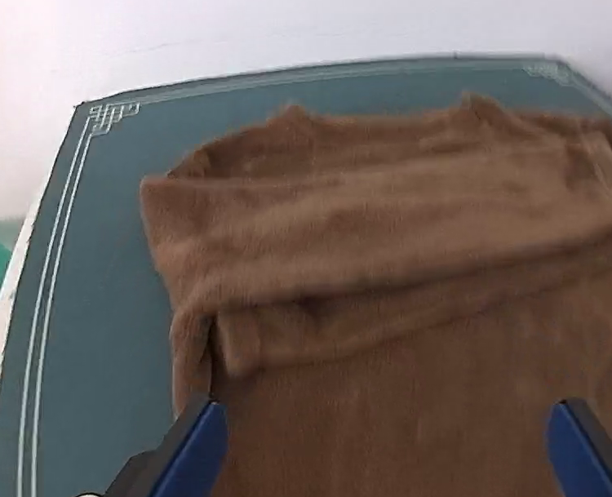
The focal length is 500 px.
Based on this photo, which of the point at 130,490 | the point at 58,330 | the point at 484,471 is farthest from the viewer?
the point at 58,330

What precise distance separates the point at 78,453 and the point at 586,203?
37.6cm

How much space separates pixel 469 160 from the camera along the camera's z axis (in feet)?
1.190

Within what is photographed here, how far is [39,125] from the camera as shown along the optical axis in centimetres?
62.4

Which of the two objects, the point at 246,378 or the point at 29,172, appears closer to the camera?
the point at 246,378

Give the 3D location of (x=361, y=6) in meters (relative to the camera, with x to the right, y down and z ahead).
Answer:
(0.065, -0.329, 0.627)

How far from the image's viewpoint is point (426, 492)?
0.719 feet

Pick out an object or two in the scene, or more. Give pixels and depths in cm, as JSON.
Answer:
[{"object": "brown fleecy sweater", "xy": [479, 366], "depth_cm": 26.5}, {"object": "green-topped counter", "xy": [87, 301], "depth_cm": 32.8}]

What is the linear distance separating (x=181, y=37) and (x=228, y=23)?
0.063 m

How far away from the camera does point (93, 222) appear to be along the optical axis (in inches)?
15.12

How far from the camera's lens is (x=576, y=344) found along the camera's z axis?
0.267m

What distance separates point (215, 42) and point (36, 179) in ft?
1.106

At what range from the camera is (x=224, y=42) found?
62.1 centimetres

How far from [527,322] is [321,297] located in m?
0.125

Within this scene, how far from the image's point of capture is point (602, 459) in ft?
0.243

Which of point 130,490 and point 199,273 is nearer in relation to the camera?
point 130,490

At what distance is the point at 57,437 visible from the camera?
10.17 inches

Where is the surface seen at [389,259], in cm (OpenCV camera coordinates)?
(4.8, 0.7, 28.8)
